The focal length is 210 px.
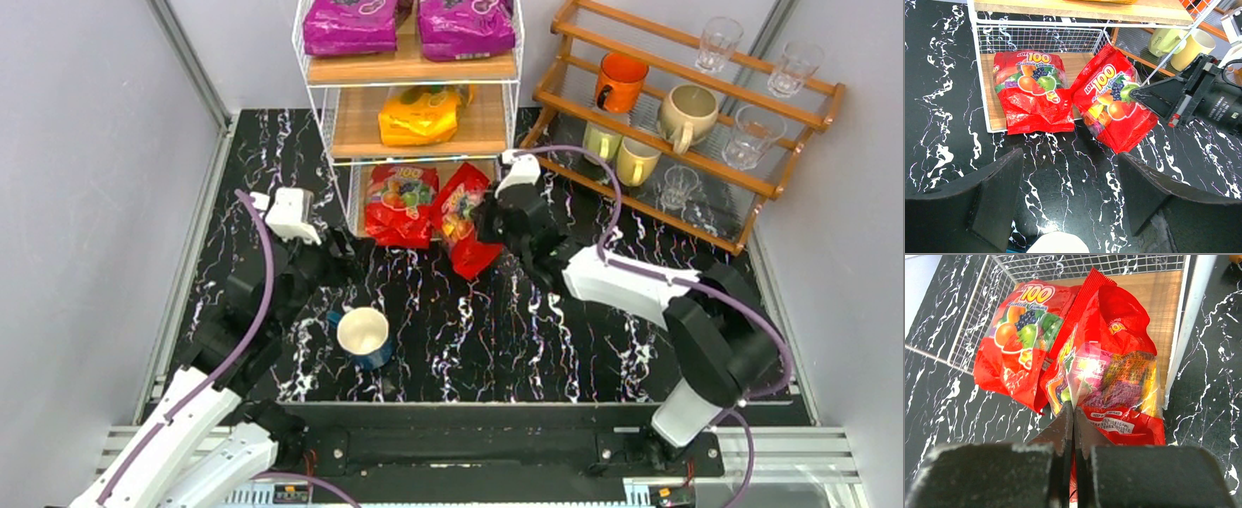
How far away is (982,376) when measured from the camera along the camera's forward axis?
299 mm

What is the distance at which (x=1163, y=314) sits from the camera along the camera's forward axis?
0.891 ft

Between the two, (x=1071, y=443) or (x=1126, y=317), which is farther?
(x=1126, y=317)

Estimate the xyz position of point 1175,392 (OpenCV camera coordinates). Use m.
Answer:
(0.123, 0.011, 0.253)

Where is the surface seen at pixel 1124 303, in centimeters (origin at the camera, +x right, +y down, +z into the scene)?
(3.9, -6.4, 16.2)

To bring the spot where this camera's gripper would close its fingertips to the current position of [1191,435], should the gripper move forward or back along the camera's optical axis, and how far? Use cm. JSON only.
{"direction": "forward", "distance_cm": 8.6}

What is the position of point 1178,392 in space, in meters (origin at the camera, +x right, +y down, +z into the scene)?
(0.127, 0.010, 0.252)

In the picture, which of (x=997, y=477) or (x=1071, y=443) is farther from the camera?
(x=1071, y=443)

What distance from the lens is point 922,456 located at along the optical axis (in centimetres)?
38.1

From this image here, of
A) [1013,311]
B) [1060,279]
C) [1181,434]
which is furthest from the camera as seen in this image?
[1060,279]

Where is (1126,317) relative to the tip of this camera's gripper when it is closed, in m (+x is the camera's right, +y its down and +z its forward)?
(0.041, -0.070, 0.011)

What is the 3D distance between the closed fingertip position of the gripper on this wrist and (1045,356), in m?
0.122

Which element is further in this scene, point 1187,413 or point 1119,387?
point 1187,413

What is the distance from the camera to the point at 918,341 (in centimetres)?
48.6

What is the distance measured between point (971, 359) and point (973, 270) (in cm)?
23.7

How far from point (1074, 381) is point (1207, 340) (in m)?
0.209

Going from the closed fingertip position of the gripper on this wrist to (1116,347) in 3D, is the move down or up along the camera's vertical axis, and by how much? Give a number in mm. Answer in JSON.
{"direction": "up", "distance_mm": 44}

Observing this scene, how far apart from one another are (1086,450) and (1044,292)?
0.253 metres

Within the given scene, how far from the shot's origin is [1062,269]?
37.7 centimetres

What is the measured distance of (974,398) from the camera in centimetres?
37.1

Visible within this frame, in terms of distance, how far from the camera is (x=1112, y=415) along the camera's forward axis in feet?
0.482

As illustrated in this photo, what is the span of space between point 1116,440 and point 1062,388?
0.172ft

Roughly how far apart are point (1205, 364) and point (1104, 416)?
17.9 centimetres

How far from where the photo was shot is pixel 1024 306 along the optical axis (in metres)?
0.283

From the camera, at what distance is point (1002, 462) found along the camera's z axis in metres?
0.033

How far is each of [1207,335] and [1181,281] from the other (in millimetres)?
81

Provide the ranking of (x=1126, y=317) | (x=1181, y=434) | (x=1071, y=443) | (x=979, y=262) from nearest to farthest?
(x=1071, y=443) < (x=1126, y=317) < (x=1181, y=434) < (x=979, y=262)
